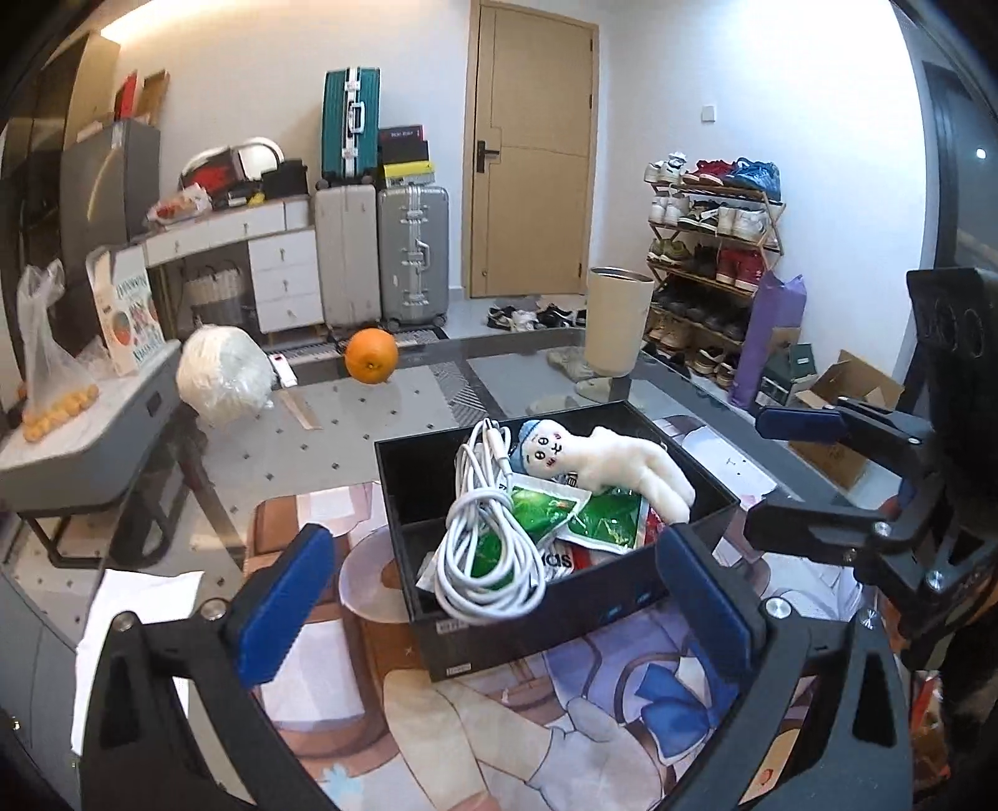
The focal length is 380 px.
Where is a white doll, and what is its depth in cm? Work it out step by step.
Location: (611, 461)
Edges: (597, 493), (618, 434)
Size in the image = sqrt((618 - 597)^2 + (493 - 434)^2) = 63 px
Real size: about 3.5 cm
Depth = focal length * real size / size in the image = 380 * 3.5 / 63 = 21.1 cm
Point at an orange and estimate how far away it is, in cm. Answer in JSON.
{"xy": [372, 355], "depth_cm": 40.6}
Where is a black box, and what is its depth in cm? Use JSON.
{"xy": [561, 624], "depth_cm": 15.9}
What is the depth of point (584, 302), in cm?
242.0
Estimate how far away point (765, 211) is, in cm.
109.7
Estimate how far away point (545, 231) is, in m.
2.352
